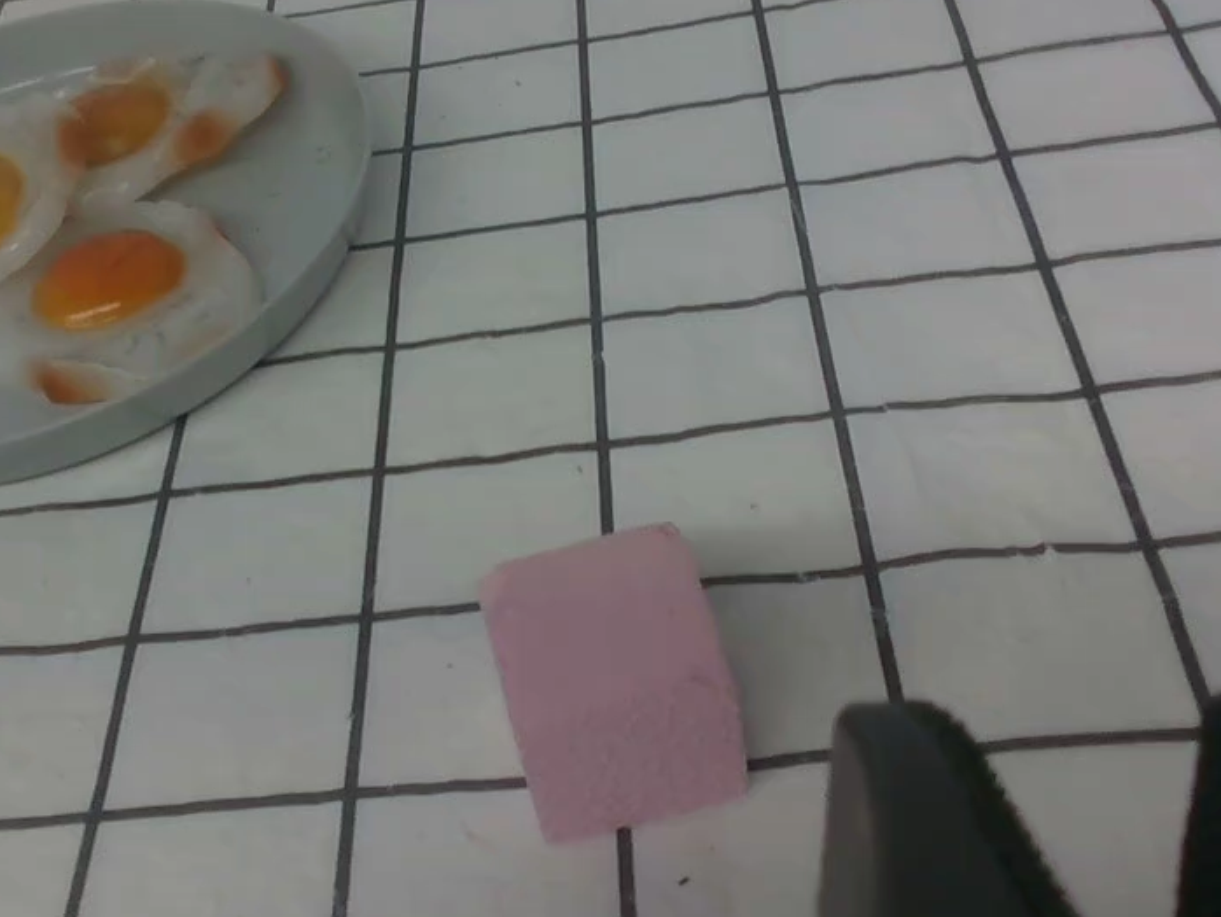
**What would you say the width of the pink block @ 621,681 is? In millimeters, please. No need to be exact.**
35 mm

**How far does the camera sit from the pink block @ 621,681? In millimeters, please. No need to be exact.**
It's roughly 247 mm from the lens.

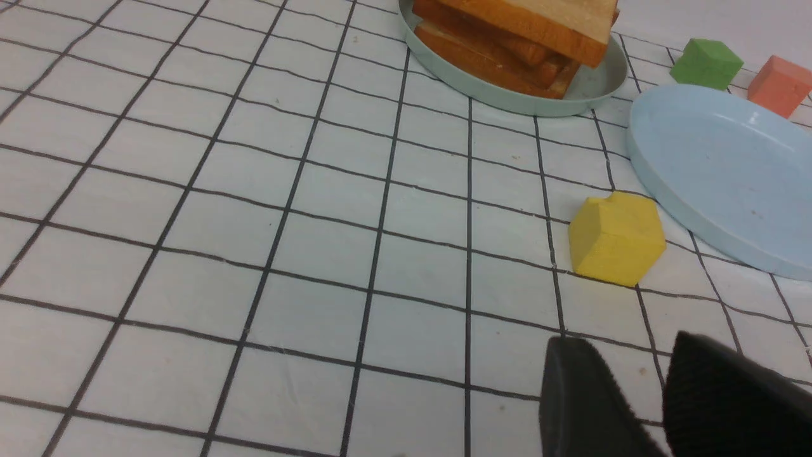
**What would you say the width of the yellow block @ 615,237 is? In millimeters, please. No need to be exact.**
54 mm

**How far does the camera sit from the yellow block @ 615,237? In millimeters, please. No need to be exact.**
It's roughly 294 mm from the lens.

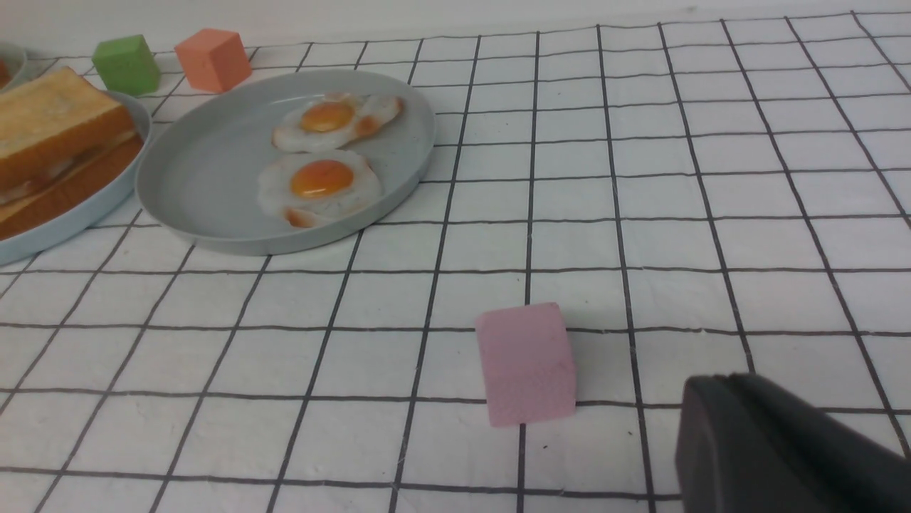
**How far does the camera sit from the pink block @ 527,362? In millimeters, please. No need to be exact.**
It's roughly 248 mm from the lens.

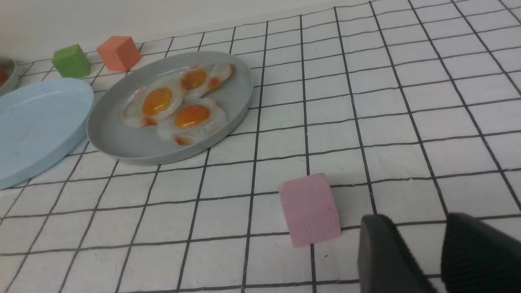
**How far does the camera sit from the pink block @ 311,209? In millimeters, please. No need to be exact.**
It's roughly 247 mm from the lens.

